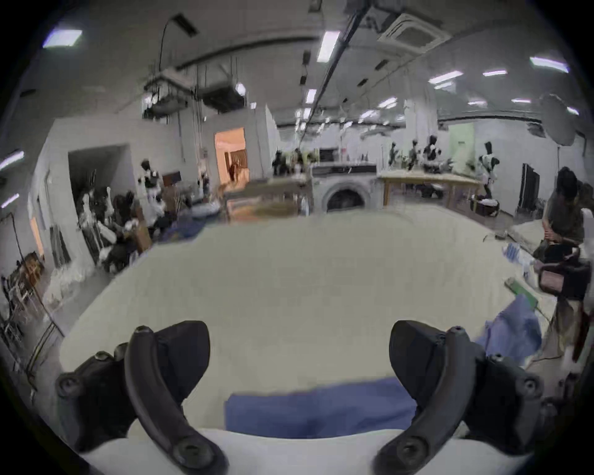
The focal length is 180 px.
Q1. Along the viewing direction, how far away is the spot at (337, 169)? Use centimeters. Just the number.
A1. 134.9

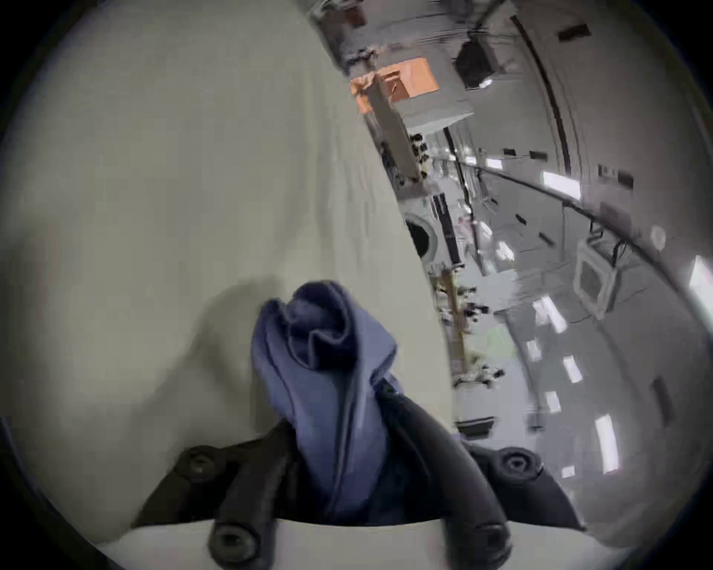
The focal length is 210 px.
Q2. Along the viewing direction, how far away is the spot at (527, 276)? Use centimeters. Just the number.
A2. 556.8

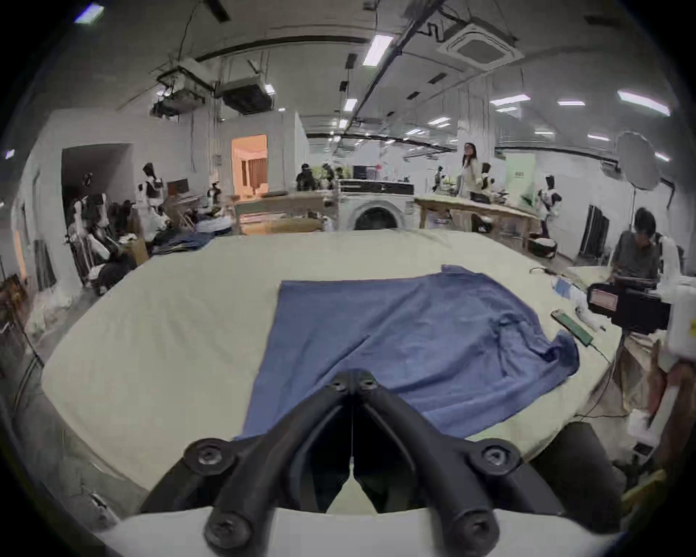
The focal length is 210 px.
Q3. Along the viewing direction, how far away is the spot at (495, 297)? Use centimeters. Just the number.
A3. 44.9

